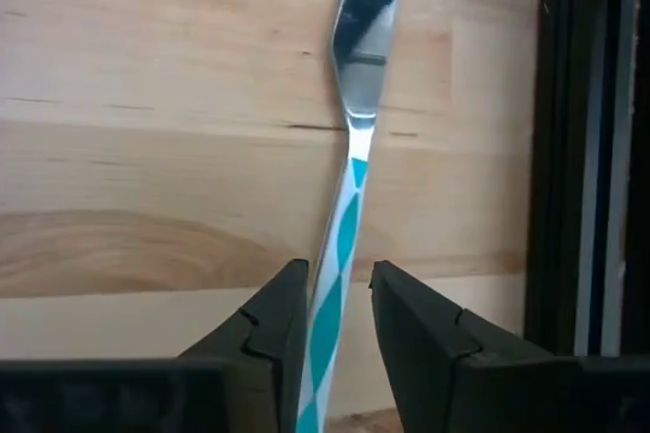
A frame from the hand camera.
Question: the depth at the handle near (x=336, y=271)? Reply in plain English.
Answer: Relative to the camera, the handle near (x=336, y=271) sits at a depth of 0.121 metres.

Question: How far sideways must you move the gripper to be aligned with the handle near (x=336, y=271)? Reply in plain English.
Answer: With respect to the gripper tips, the lateral displacement of the handle near (x=336, y=271) is 0.003 metres to the left.

